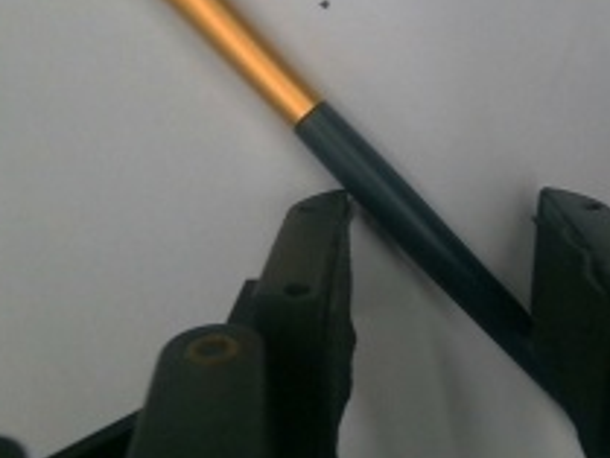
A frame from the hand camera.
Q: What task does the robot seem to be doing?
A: Probably picking up a slender object.
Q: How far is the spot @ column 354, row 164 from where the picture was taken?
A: The z-distance from the camera to the spot @ column 354, row 164 is 0.104 m.
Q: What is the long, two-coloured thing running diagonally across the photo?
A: It's a thin rod, dark at one end and shiny gold-orange at the other, perhaps the handle of a brush or a pen.
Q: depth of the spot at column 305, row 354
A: The range from the camera to the spot at column 305, row 354 is 0.070 m.
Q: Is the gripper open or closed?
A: It's open.
